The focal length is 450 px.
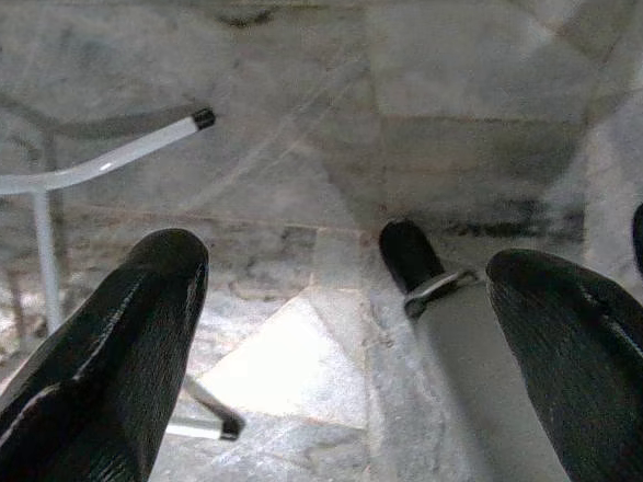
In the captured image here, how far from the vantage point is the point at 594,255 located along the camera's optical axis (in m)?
0.61

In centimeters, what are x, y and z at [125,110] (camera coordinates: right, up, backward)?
(-29.9, 20.0, -67.6)

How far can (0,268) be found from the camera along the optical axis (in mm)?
750

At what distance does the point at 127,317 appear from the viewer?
6.5 centimetres

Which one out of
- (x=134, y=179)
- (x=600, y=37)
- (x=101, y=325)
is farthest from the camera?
(x=134, y=179)

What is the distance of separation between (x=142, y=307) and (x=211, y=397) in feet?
2.31

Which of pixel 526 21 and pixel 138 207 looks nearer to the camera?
pixel 526 21

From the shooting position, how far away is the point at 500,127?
0.60 meters

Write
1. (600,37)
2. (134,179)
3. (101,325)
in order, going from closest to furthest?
1. (101,325)
2. (600,37)
3. (134,179)

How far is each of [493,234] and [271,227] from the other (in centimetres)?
31.8

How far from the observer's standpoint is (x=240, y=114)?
650mm

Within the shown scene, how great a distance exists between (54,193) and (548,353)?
2.609 feet

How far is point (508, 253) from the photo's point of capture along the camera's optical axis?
3.91 inches

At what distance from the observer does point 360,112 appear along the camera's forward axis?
62.5 cm

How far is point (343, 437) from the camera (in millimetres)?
687

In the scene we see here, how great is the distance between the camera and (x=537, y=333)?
3.30 inches

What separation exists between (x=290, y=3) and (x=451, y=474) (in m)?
0.72

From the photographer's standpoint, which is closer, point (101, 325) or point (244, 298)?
point (101, 325)

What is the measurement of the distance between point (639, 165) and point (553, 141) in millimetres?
115

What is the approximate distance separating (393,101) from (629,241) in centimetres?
37.3

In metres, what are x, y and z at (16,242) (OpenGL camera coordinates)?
(-0.505, -0.003, -0.736)

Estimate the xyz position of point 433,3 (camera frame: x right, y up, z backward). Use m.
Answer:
(0.150, 0.319, -0.594)

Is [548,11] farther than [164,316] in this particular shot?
Yes
